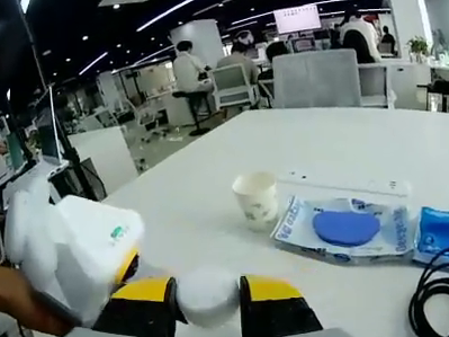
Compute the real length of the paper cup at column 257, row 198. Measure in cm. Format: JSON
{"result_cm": 9.9}
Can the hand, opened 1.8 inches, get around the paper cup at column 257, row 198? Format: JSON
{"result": false}
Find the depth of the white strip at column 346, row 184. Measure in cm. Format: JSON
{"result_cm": 43.5}
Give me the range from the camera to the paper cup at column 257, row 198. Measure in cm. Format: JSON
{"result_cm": 37.3}
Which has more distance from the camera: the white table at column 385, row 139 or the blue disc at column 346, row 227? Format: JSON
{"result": "white table"}
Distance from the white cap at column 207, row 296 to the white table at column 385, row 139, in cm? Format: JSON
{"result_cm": 70.7}
